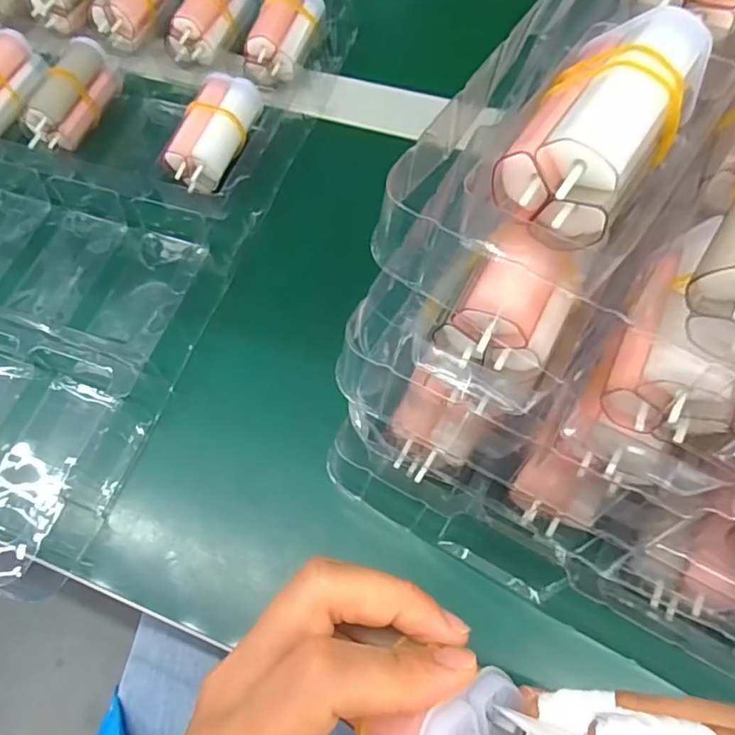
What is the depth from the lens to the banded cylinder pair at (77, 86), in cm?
34.3
